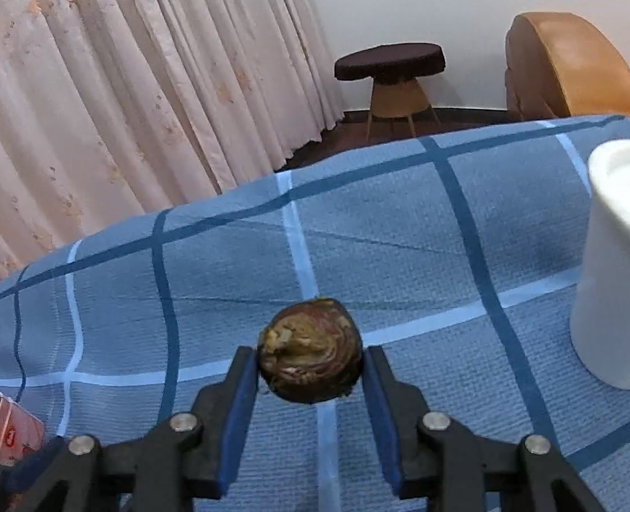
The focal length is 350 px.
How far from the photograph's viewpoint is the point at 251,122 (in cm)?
162.2

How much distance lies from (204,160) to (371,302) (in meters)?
1.364

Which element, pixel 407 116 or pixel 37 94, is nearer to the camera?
pixel 37 94

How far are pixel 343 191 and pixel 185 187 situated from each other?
4.181ft

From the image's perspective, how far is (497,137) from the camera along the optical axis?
21.0 centimetres

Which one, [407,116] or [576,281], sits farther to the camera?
[407,116]

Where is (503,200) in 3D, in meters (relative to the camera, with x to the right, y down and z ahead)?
(0.118, -0.036, 0.194)

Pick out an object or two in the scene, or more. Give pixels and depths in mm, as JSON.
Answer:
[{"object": "brown wrinkled fruit", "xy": [310, 350], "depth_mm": 110}, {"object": "dark stool", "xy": [391, 68], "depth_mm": 1575}, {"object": "curtain", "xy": [62, 79], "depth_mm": 804}]

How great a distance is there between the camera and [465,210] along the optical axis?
19.8cm

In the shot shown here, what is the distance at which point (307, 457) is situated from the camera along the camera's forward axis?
14.8 cm

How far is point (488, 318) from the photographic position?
18.0cm

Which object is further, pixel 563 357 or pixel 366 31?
pixel 366 31

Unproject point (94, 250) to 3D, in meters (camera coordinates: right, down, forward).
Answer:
(-0.191, -0.006, 0.258)

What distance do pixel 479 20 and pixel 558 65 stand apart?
4.422 feet

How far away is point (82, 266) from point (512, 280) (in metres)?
0.331

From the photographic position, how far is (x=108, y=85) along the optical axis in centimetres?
97.7

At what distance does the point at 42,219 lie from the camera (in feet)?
2.720

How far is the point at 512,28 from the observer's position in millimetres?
1071
